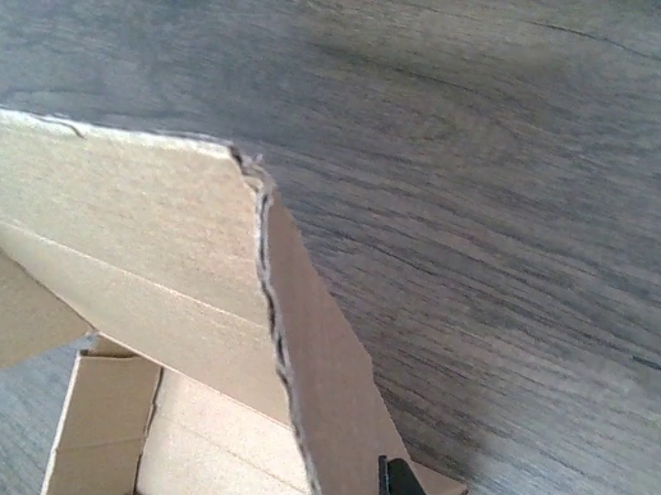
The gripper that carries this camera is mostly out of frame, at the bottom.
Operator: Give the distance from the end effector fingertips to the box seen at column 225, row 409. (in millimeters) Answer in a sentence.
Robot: The distance from the fingertips to the box seen at column 225, row 409 is 189 millimeters.
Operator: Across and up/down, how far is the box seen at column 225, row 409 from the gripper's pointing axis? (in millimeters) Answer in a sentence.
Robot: Aligning the claw with the box seen at column 225, row 409 in the end effector's frame takes 76 millimeters left and 92 millimeters down.
